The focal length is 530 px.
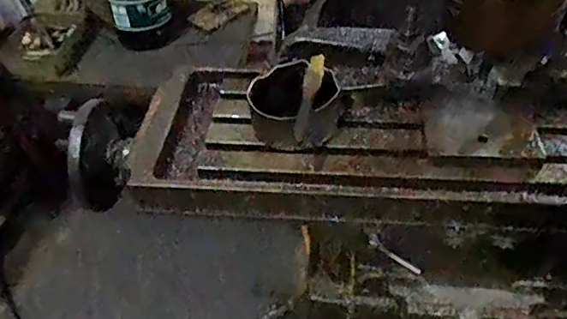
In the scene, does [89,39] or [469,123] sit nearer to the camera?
[469,123]

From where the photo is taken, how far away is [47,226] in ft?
5.317

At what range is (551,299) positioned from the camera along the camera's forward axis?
2.226ft

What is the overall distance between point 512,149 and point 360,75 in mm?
203

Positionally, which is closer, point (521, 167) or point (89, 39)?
point (521, 167)

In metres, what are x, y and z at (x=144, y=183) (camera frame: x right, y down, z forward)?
(-0.162, 0.027, 0.618)

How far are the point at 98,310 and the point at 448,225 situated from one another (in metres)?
1.149

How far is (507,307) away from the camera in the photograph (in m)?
0.690

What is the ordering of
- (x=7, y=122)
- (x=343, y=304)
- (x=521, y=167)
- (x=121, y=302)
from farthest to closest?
(x=7, y=122) > (x=121, y=302) > (x=343, y=304) > (x=521, y=167)

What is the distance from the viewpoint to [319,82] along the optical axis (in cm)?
62.9

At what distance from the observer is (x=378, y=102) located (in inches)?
26.31

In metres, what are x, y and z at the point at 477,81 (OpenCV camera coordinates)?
(0.239, -0.097, 0.653)

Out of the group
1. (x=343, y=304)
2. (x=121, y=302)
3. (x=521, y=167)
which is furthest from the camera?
(x=121, y=302)

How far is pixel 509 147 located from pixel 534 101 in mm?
89

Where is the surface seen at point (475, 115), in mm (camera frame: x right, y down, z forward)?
(235, -54, 646)

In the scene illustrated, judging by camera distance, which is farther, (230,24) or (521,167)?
(230,24)

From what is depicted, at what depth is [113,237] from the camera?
1572 millimetres

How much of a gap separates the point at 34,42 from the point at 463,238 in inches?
54.49

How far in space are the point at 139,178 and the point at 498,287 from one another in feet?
1.547

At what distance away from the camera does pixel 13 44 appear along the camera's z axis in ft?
5.018

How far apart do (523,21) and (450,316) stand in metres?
0.370

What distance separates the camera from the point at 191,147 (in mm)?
683

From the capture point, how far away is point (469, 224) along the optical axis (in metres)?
0.606
